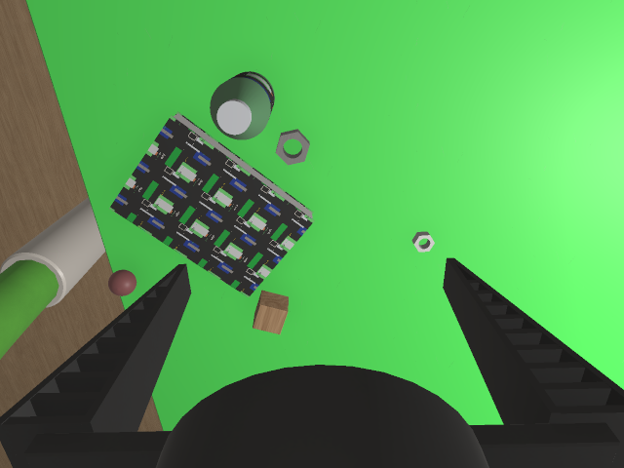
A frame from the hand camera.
Prompt: In this picture, how far from the camera is the spot at pixel x=147, y=205? No need to be exact.
Response: about 560mm

Prompt: I want to know how far the block at x=271, y=312 is from the bottle at x=243, y=105. No need to be exact.
Response: about 324mm

Prompt: How far apart, point to point, are the nut at x=290, y=157 and the book at x=212, y=206? No need to be exact.
Response: about 119mm

